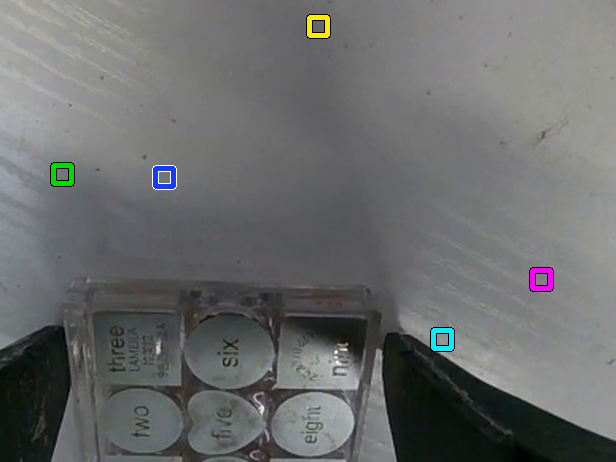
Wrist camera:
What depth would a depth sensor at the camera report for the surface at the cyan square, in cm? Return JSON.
{"estimate_cm": 15.5}
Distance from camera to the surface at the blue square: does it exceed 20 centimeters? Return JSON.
{"estimate": false}
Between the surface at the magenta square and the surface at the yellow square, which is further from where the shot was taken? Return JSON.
{"estimate": "surface at the magenta square"}
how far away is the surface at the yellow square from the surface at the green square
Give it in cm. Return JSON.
{"estimate_cm": 6.0}
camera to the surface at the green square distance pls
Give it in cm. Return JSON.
{"estimate_cm": 12.8}
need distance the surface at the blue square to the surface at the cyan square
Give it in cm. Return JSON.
{"estimate_cm": 7.7}
